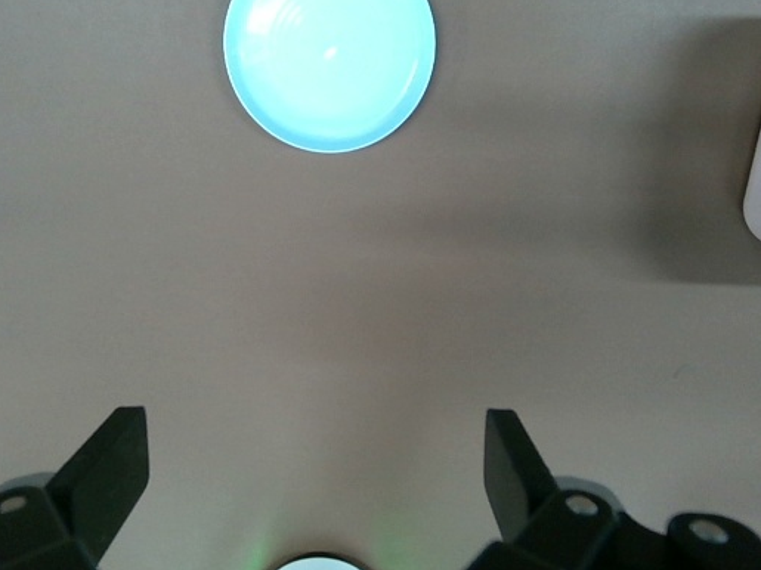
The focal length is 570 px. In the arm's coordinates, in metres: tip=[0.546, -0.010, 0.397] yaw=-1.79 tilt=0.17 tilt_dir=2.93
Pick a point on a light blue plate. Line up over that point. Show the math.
Light blue plate: at (328, 40)
Going straight down, the gripper lands at: (339, 182)
Offset right in the picture ≈ -0.006 m
Offset up in the picture ≈ 0.130 m
Picture right, in the arm's axes = (cos(yaw), sin(yaw)) = (cos(-1.79), sin(-1.79)) = (-0.217, -0.976)
Picture up, in the arm's axes = (-sin(yaw), cos(yaw)) = (0.976, -0.217)
Move = offset right * picture right + offset up * picture up = -0.006 * (-0.217, -0.976) + 0.130 * (0.976, -0.217) = (0.128, -0.022) m
Target = tip + move = (0.546, -0.010) + (0.128, -0.022) = (0.674, -0.032) m
Length of the move = sqrt(0.128^2 + (-0.022)^2) = 0.130 m
Lined up before moving (within 0.02 m)? 0.130 >= 0.02, so no
